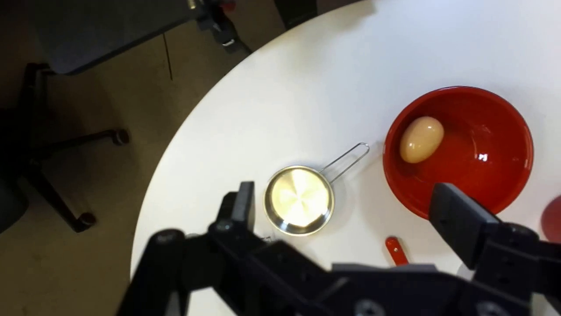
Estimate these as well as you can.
<question>If the camera rolled a full turn around its lens axis, which side of the image would the egg located at (422,139) be on, right or left?
A) left
B) right</question>
<answer>B) right</answer>
<question>If a hook dragged the egg located at (422,139) horizontally until it reached the nearer side edge of the picture, would it move left or right?
A) right
B) left</question>
<answer>A) right</answer>
